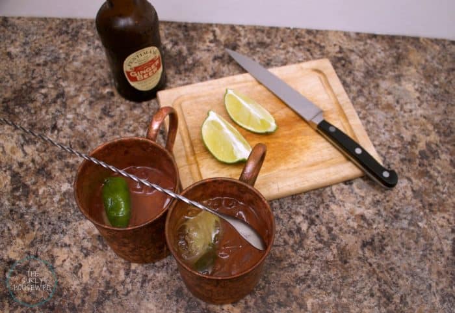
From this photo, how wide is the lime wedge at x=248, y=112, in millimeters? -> 30 mm
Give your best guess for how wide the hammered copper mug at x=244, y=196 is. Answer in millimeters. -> 93 mm
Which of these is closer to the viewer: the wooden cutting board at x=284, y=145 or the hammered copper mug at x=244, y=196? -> the hammered copper mug
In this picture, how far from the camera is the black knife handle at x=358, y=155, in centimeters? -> 67.4 cm
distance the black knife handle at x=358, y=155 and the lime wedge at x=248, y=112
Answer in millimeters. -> 121 mm
